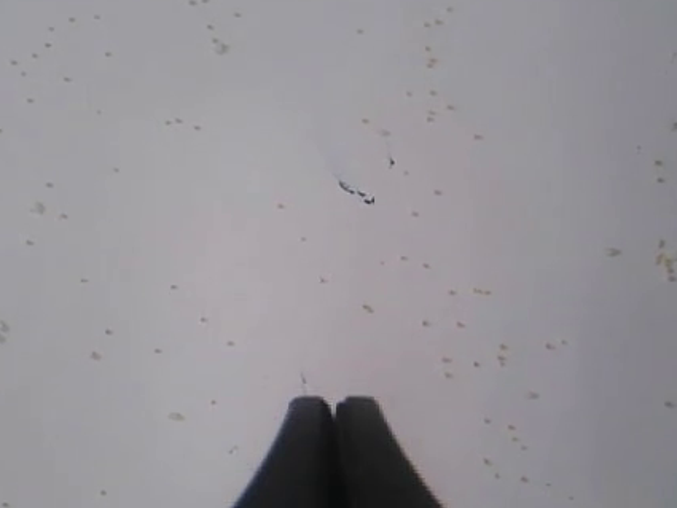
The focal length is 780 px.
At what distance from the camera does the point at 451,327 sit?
0.271 m

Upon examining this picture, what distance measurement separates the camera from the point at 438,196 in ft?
0.899

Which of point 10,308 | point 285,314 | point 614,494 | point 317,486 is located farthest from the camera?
point 10,308

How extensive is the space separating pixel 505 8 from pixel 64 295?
19.4 centimetres

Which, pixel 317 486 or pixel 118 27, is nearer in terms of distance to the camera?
pixel 317 486

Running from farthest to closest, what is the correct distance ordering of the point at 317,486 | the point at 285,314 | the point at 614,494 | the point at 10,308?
the point at 10,308
the point at 285,314
the point at 614,494
the point at 317,486

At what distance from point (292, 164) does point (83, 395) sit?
0.118 m

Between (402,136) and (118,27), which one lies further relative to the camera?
(118,27)

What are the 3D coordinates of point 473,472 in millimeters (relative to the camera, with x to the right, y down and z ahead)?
(46, 74, 267)

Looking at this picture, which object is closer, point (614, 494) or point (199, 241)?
point (614, 494)

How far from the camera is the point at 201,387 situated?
0.288 metres

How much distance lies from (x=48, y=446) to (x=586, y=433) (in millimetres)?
196

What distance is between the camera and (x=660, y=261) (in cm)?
25.9

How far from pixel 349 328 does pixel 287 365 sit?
0.087ft

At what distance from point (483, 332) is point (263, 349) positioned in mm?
79

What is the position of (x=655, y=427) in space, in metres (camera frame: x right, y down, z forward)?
(0.102, 0.056, 0.257)

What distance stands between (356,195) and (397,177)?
0.052 feet

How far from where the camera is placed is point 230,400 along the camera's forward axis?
286 millimetres

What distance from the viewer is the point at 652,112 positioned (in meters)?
0.261

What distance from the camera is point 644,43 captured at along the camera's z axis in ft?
0.861

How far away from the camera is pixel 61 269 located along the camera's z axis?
30.1cm

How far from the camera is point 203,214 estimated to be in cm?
29.1

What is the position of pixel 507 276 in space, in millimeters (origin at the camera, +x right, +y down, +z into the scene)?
(57, 8, 268)
